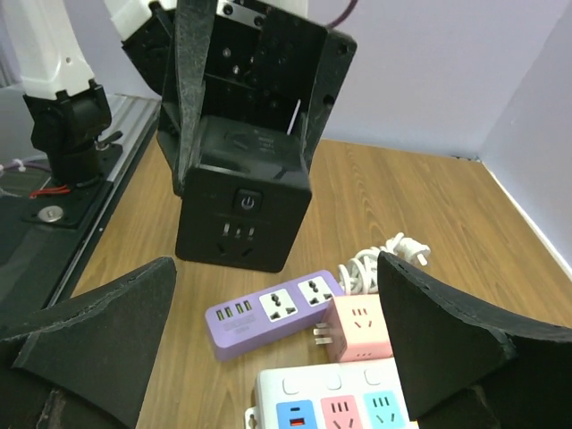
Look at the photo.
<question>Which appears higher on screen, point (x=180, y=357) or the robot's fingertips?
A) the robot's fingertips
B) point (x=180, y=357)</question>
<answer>A) the robot's fingertips</answer>
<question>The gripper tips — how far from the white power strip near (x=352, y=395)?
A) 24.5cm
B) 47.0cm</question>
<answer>A) 24.5cm</answer>
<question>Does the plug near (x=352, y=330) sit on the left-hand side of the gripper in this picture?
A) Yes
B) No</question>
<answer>B) No</answer>
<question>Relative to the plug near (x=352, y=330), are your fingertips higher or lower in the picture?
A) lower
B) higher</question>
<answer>B) higher</answer>
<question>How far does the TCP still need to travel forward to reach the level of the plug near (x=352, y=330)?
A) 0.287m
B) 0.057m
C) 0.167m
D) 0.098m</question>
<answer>B) 0.057m</answer>
